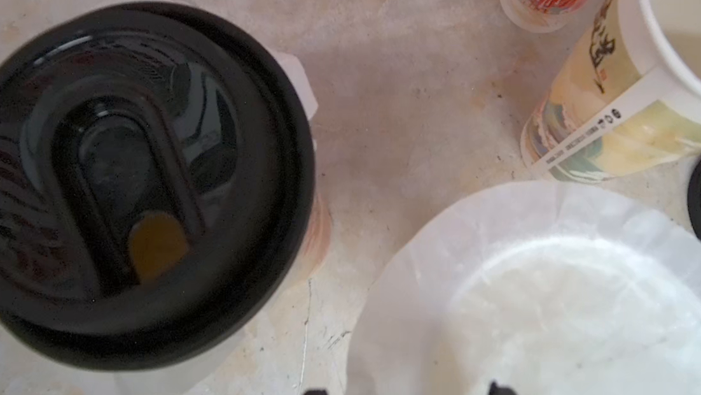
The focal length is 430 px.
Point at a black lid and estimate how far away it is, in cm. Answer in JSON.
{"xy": [138, 121], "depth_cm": 9.9}
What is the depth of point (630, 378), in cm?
11.4
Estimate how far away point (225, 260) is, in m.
0.095
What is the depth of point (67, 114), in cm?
9.8
